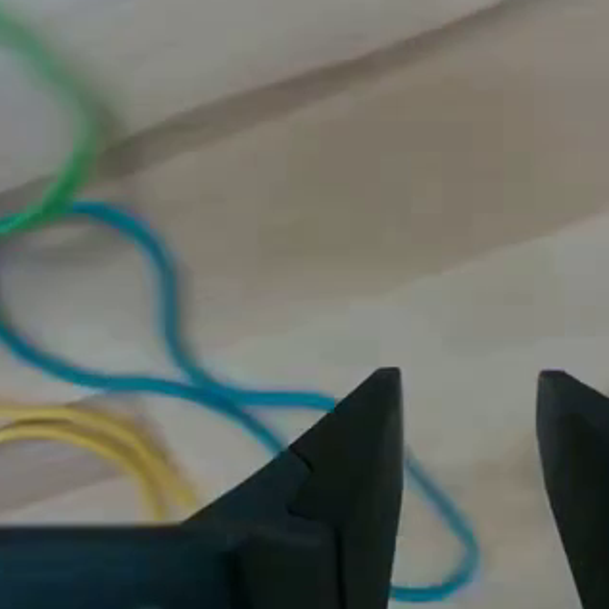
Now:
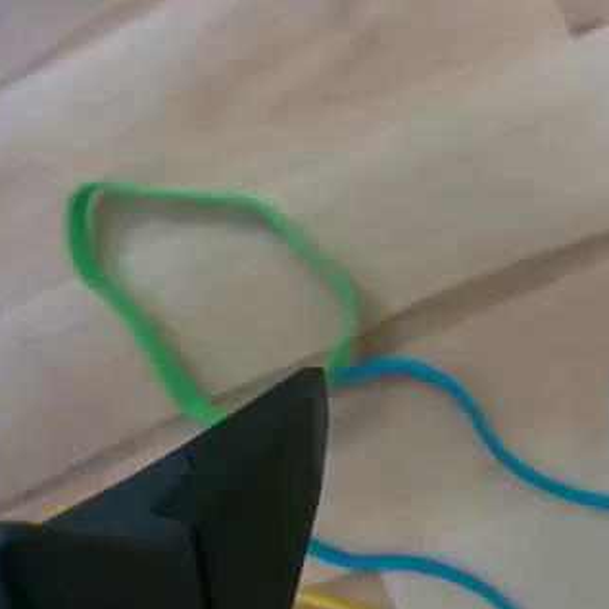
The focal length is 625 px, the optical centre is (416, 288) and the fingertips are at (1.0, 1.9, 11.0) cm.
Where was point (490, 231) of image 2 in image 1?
[236, 50]
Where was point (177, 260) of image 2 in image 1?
out of view
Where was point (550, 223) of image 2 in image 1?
[300, 46]
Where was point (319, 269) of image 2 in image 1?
[51, 79]
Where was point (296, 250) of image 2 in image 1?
[23, 55]
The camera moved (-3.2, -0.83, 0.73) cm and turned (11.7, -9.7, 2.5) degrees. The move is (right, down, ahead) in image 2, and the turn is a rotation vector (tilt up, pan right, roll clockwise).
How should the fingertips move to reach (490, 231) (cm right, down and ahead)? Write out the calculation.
In image 1: (236, 50)
Lens distortion: small
With the camera's turn undone = (236, 50) rotated by (-11.7, 9.7, -2.5) degrees = (346, 198)
Disparity in x = 346 - 490 = -144 px
Pixels from centre = 346 - 416 = -70 px
Depth = (focal length × move right - pixels from centre × move ahead) / disparity = (625 × (-3.2) - (-70) × 0.73) / (-144) = (-2000 - (-51.1)) / (-144) = -1948.9 / (-144) = 13.5 cm
Right of the camera = (x - centre x) × depth / focal length = (490 - 416) × 13.5 / 625 = 1.6 cm
Down from the camera = (y - centre y) × depth / focal length = (231 - 288) × 13.5 / 625 = -1.2 cm
Offset = (right, down, depth) - fingertips = (1.6, -1.2, 13.5) - (1.0, 1.9, 11.0) = (0.6, -3.1, 2.5) cm
Would closing now pinch that exact spot? no
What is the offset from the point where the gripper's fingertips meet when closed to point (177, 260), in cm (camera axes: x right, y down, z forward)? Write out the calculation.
In image 1: out of view, so can't triangulate
Depth ≈ 13.8 cm
Right of the camera = (x - centre x) × depth / focal length = (177 - 416) × 13.8 / 625 = -5.3 cm
Down from the camera = (y - centre y) × depth / focal length = (260 - 288) × 13.8 / 625 = -0.6 cm
Offset = (right, down, depth) - fingertips = (-5.3, -0.6, 13.8) - (1.0, 1.9, 11.0) = (-6.3, -2.5, 2.8) cm
Would closing now pinch that exact spot? no
